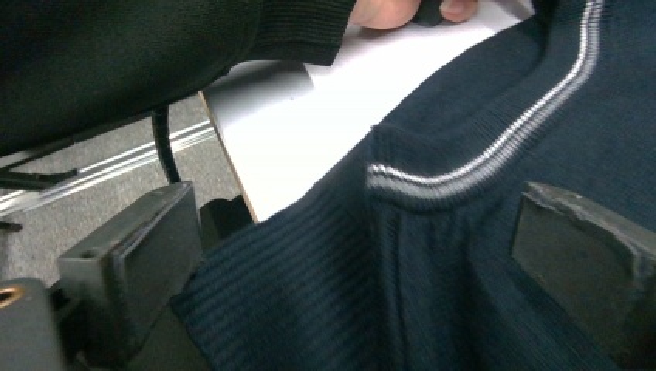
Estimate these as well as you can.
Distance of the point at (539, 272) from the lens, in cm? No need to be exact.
8 cm.
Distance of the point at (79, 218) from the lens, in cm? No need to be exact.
95 cm.
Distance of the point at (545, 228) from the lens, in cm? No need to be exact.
8 cm.
